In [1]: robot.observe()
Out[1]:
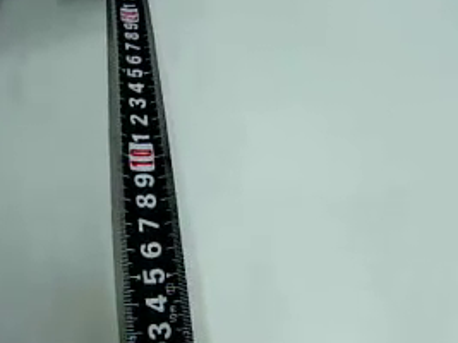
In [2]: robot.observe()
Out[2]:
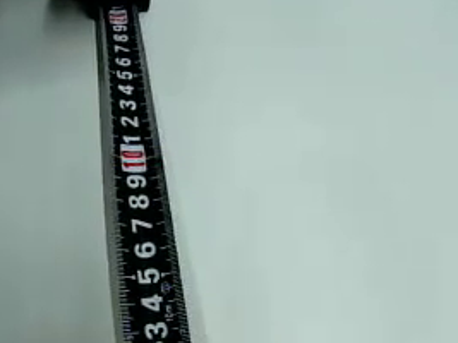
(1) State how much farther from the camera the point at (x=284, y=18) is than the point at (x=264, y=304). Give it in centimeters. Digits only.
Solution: 8
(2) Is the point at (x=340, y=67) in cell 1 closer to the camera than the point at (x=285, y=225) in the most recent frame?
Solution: No.
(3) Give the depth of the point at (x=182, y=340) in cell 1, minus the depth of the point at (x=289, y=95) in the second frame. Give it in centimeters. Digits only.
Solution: -8
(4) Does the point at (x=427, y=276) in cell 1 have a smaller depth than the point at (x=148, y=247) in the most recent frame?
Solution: No.
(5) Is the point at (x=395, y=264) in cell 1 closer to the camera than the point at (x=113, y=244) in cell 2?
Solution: No.
